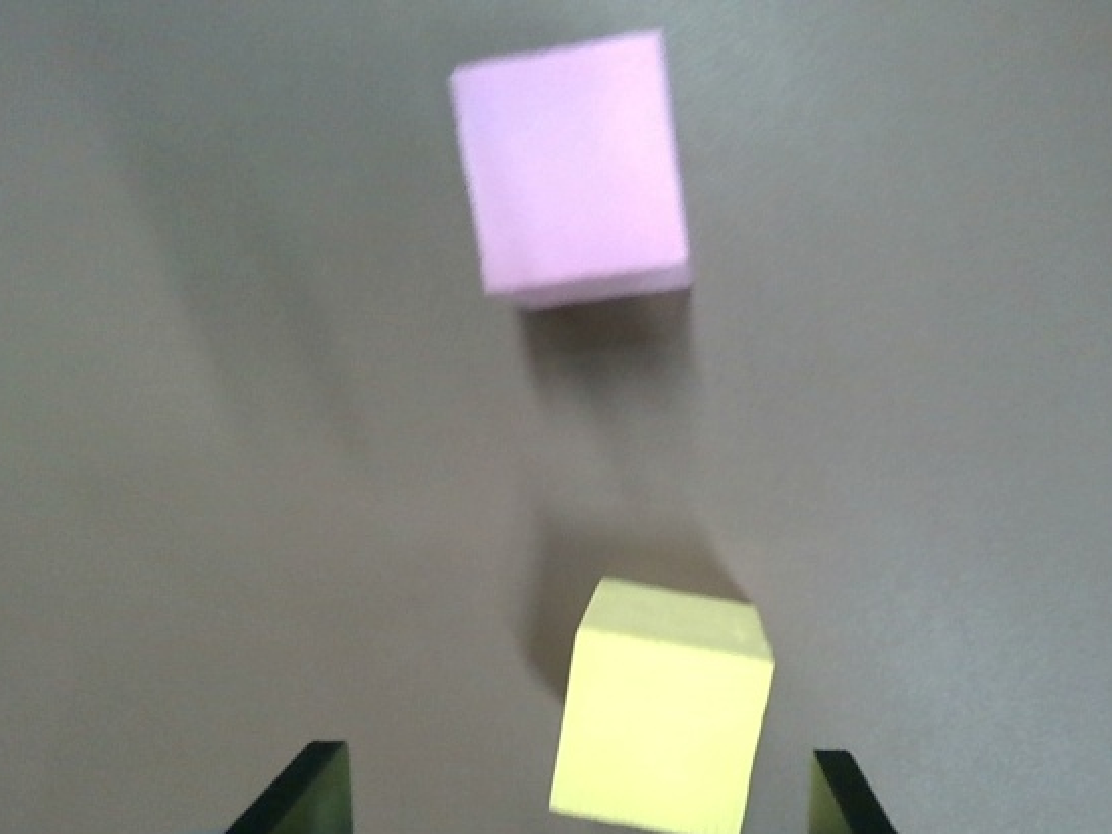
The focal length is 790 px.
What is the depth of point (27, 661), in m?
0.32
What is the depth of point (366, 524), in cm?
29.8
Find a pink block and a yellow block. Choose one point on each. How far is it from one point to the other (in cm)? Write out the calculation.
Pink block: pixel (568, 142), depth ≈ 21.6 cm
Yellow block: pixel (671, 671), depth ≈ 23.0 cm
Difference across the image ≈ 15.3 cm
Depth difference = 23.0 − 21.6 = 1.4 cm
Straight-line distance = √(difference across the image² + depth difference²) = √(15.3² + 1.4²) = 15.4 cm
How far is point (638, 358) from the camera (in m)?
0.28
